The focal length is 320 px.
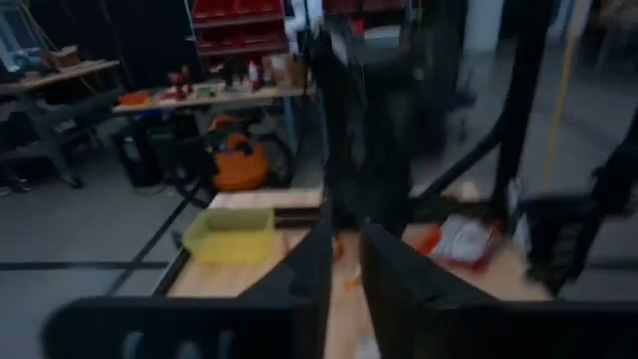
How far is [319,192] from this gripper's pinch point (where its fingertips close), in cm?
83.4

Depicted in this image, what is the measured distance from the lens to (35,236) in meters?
2.431

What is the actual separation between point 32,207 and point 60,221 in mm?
518

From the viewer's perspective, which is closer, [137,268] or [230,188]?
[137,268]

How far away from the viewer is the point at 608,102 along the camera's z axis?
383.1 cm

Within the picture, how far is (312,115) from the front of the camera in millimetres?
3808

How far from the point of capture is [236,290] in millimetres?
649

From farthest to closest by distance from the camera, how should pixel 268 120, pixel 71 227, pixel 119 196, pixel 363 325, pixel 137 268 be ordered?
pixel 268 120, pixel 119 196, pixel 71 227, pixel 137 268, pixel 363 325

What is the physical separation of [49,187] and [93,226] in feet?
3.827

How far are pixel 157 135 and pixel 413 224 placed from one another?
8.953 ft

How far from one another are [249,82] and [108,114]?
1827mm

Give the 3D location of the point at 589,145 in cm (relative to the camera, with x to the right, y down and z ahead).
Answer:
(246.6, -34.8, 293.4)

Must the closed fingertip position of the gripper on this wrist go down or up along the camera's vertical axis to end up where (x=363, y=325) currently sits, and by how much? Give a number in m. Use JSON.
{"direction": "down", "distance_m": 0.225}

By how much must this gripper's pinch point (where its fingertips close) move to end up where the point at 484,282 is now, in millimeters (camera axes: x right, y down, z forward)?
(300, 170, 499)

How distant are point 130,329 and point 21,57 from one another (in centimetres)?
492.4

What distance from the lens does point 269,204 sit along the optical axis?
918 millimetres

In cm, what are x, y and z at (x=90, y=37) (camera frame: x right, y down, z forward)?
(-283.2, -178.2, 391.0)

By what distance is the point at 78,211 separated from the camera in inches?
107.46

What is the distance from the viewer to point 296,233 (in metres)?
0.797

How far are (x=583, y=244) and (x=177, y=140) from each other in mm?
2884

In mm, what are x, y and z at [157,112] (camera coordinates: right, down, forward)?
(-1596, -686, 3116)

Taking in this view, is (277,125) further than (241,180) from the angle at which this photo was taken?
Yes

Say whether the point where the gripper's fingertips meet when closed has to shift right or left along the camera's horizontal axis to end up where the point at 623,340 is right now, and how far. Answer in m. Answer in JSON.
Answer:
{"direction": "right", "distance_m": 0.024}

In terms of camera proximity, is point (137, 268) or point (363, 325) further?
point (137, 268)

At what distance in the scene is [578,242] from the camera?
76.3cm

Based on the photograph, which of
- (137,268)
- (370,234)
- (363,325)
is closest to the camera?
(370,234)

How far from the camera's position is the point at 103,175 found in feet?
11.039
